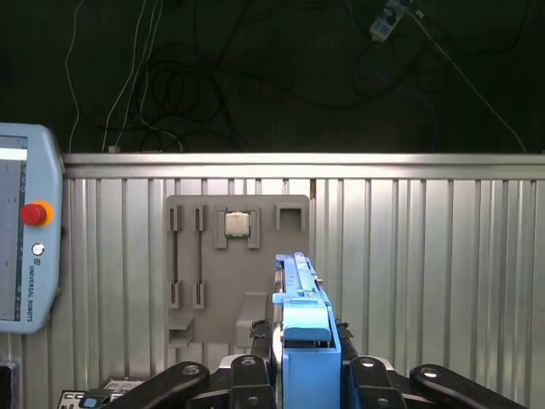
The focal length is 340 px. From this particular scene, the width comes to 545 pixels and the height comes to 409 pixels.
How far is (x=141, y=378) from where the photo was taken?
50.4 centimetres

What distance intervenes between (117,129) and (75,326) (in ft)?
3.349

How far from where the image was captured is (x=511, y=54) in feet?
4.191

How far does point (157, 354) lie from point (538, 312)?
566 mm

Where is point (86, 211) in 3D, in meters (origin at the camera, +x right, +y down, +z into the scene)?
(-0.278, 0.005, 0.501)

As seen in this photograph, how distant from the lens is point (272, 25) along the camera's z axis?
128.8 cm

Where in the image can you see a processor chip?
(238,224)

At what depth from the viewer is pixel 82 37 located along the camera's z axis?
4.391 feet

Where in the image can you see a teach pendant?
[25, 238]

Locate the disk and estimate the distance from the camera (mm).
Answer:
(301, 295), 154 mm

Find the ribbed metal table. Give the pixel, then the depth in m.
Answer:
[427,255], 0.489 m

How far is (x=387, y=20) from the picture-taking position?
1273 mm

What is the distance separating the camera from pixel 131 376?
50.6cm

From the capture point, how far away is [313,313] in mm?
129

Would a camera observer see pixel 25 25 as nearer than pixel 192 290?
No

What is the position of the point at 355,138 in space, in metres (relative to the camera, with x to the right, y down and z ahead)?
(0.322, -0.272, 1.303)

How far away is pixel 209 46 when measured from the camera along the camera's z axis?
1.305 m

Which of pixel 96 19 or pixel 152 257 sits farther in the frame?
pixel 96 19

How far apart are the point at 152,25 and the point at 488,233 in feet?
4.501

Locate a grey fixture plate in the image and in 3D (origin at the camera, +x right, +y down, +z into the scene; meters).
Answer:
(238, 263), at (-0.048, 0.079, 0.488)

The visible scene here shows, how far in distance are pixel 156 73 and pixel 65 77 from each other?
14.79 inches

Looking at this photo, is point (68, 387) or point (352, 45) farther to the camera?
point (352, 45)
